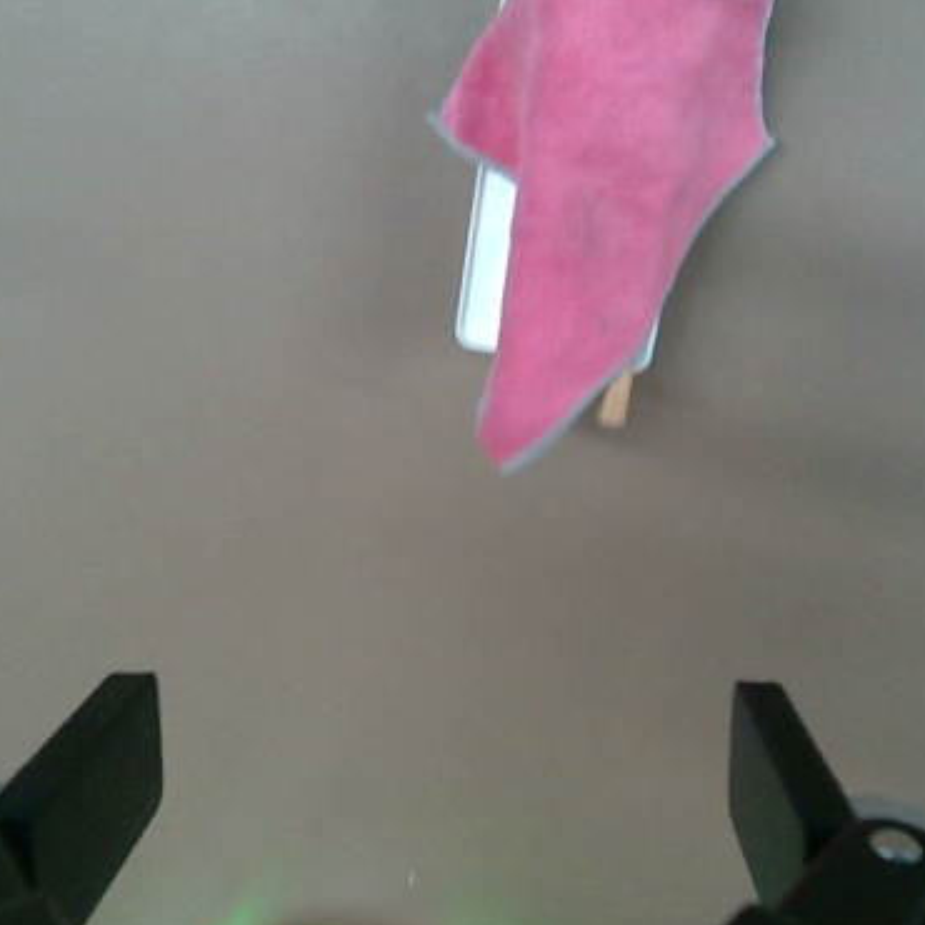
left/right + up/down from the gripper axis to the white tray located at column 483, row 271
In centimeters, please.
It's 0.4 centimeters left and 8.2 centimeters up.
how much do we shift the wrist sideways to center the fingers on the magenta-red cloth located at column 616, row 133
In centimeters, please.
Should be 5.1 centimeters right.
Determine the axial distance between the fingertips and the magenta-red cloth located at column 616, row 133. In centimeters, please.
Approximately 22.4 centimeters.
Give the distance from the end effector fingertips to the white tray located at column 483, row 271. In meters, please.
0.369 meters, roughly.
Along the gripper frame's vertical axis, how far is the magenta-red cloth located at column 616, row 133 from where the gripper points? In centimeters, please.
Shift 13.4 centimeters up.
